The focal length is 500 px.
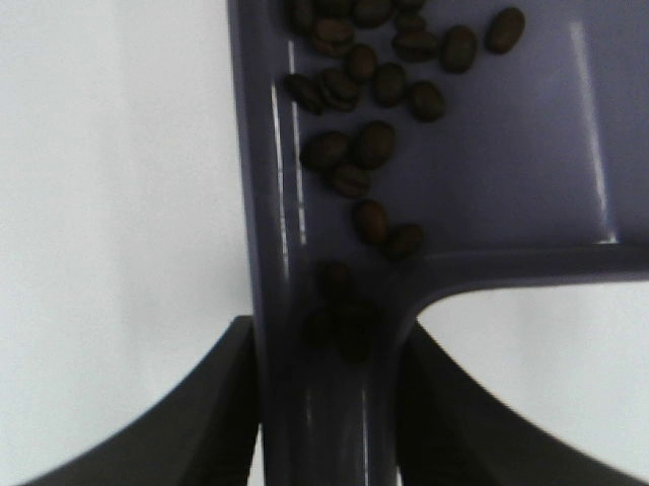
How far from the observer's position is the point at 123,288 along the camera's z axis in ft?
0.617

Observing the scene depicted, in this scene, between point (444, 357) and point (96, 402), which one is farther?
point (96, 402)

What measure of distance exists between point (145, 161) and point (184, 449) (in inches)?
5.41

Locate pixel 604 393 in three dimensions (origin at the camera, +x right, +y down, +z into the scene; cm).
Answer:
(11.1, 6.8, 19.9)

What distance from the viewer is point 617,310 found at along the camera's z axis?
0.197 meters

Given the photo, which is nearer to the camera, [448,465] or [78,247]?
[448,465]

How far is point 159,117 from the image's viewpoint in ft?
0.605

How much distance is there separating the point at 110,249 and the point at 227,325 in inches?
2.04

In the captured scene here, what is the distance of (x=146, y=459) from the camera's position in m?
0.065

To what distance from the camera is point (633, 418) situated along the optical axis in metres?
0.200

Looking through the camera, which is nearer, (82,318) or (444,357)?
(444,357)

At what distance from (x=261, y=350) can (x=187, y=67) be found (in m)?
0.117

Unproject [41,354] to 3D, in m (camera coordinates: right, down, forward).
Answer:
(-0.105, 0.050, 0.188)

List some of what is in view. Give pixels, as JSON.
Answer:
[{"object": "coffee beans", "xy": [372, 145]}]

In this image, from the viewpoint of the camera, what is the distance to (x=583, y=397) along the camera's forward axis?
19.9 cm

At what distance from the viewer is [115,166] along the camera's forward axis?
0.185 meters

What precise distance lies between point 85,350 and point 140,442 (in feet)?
0.450

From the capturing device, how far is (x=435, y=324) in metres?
0.194
